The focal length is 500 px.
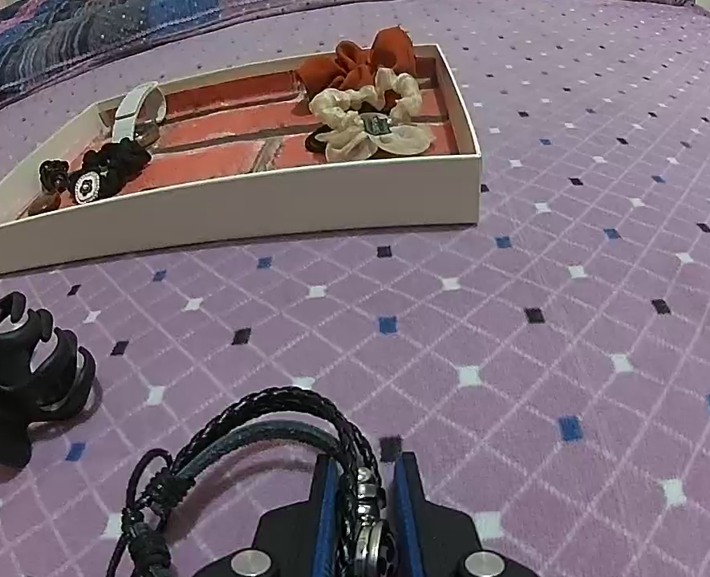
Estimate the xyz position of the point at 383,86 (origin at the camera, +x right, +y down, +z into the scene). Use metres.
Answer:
(0.018, -0.132, 0.303)

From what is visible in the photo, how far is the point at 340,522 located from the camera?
0.096m

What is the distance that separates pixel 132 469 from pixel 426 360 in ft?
0.332

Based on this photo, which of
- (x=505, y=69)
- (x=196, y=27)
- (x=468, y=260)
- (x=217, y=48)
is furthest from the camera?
(x=196, y=27)

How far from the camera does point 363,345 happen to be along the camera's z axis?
0.169 m

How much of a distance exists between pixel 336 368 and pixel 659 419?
0.105 meters

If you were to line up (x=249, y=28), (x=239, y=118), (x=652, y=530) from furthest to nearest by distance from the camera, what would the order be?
(x=249, y=28) > (x=239, y=118) > (x=652, y=530)

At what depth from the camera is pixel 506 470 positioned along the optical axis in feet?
0.405

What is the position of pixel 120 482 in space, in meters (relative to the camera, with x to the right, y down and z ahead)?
(-0.073, 0.058, 0.133)

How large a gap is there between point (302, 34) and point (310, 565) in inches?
29.73

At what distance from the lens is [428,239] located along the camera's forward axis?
0.218 m

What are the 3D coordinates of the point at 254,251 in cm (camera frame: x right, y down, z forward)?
(-4.7, -1.8, 22.9)

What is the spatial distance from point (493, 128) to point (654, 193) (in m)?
0.118

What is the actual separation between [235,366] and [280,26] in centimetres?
79.8

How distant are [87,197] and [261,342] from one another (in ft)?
0.711

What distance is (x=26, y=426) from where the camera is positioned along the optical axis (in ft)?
0.477

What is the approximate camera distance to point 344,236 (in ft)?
0.748

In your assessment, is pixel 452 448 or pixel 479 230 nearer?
pixel 452 448

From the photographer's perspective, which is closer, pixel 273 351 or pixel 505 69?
pixel 273 351

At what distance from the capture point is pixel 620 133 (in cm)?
28.9

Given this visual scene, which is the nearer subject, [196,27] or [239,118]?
[239,118]

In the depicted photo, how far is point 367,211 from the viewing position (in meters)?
0.223

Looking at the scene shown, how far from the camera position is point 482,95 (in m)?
0.361
